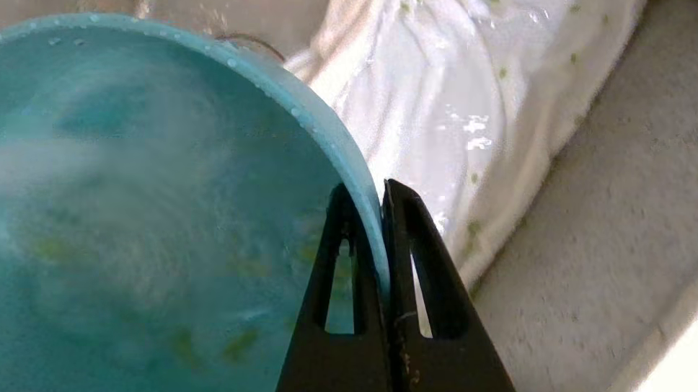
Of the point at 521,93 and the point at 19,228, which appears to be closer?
the point at 19,228

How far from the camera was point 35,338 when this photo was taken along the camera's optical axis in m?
0.142

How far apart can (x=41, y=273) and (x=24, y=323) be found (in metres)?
0.016

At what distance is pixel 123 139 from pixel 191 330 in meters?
0.069

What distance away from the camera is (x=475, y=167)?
16.61 inches

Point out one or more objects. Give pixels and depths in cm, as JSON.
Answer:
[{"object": "wet white cloth", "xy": [466, 62], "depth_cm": 40.9}, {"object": "smooth teal bowl", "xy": [106, 241], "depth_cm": 15.5}]

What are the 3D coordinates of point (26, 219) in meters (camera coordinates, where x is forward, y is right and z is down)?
(0.141, -0.102, 0.007)

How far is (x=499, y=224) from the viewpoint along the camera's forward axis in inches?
16.88

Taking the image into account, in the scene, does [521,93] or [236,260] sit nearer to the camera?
[236,260]

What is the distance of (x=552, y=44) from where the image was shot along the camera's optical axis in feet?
1.348

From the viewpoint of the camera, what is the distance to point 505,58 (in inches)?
16.18

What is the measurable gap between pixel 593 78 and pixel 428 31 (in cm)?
14.9

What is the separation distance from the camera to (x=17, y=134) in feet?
0.421

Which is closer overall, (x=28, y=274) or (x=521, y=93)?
(x=28, y=274)

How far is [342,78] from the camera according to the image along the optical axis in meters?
0.400

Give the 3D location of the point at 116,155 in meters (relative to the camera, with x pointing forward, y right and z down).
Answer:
(0.147, -0.075, -0.013)

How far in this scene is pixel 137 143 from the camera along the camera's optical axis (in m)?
0.146

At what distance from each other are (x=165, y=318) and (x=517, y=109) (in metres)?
0.354
